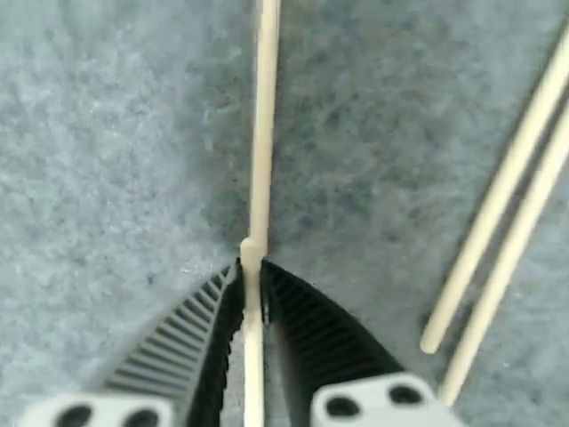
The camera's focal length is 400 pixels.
[INFO] shallower of point [69, 400] and the chopstick near [264, 133]: point [69, 400]
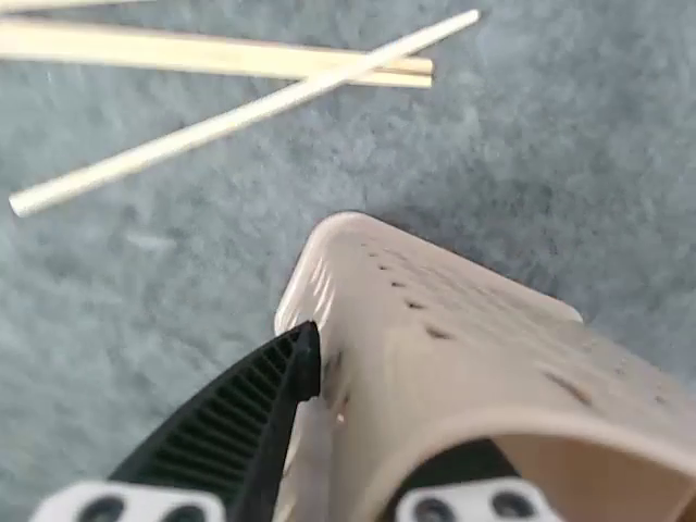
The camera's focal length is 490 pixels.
[INFO] shallower of point [296, 380] and the slanted chopstick near [238, 114]: point [296, 380]
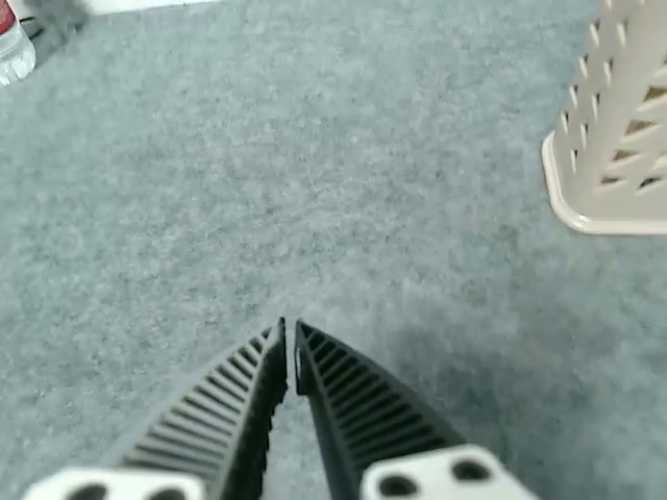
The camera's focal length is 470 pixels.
[INFO] shallower of the red label near [4, 17] and point [200, 409]: point [200, 409]
